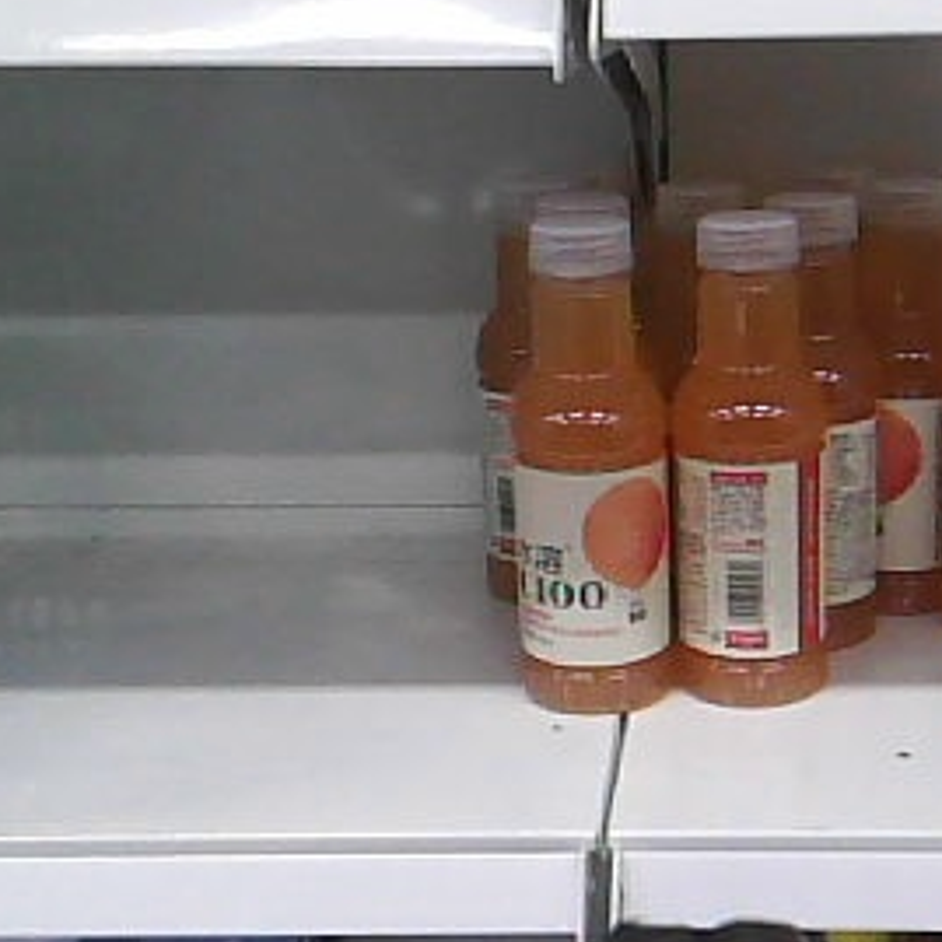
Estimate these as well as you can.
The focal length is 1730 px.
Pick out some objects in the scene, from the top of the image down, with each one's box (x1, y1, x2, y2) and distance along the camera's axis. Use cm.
1. orange sauce bottle: [763, 189, 882, 651], 71.7 cm
2. orange sauce bottle: [672, 210, 830, 707], 67.8 cm
3. orange sauce bottle: [515, 210, 672, 714], 69.8 cm

